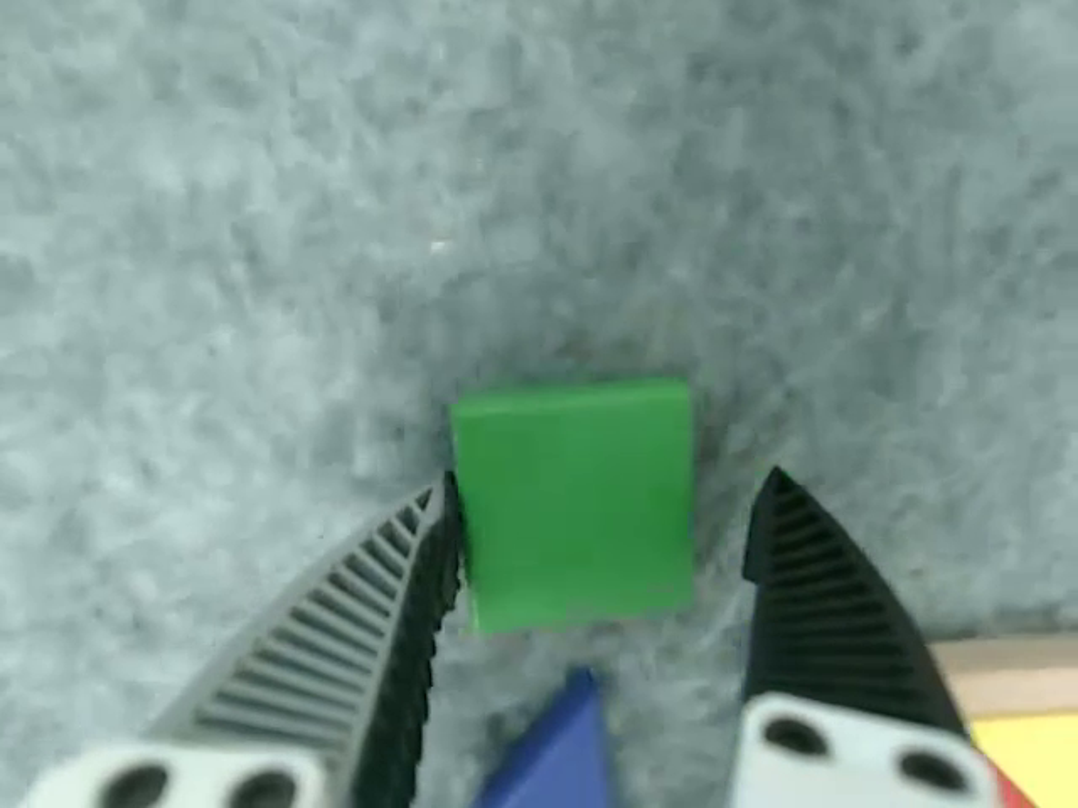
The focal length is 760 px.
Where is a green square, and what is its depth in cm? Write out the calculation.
Location: (575, 505)
Opposite edges: (569, 387), (590, 620)
Size in pixels = √((590 − 569)² + (620 − 387)²) = 234 px
Physical size ≈ 3.6 cm
Distance = focal length × physical size ÷ size in pixels = 760 × 3.6 ÷ 234 = 11.7 cm
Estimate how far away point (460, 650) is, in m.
0.128
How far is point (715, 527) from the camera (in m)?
0.126
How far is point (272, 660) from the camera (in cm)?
8.7
